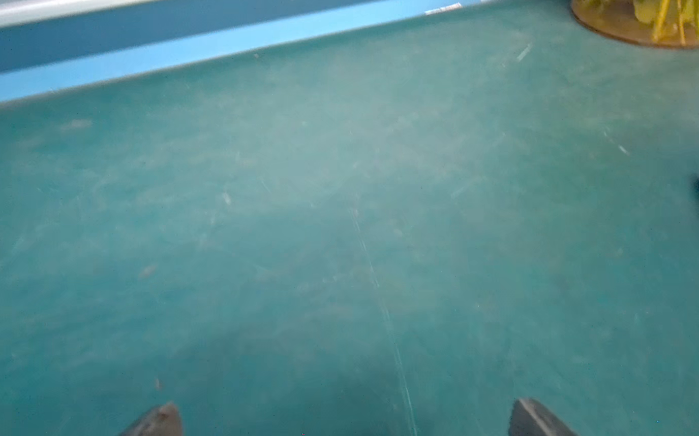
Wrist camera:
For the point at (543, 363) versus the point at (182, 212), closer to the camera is the point at (543, 363).
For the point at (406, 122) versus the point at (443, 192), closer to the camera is the point at (443, 192).
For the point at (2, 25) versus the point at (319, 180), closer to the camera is the point at (319, 180).
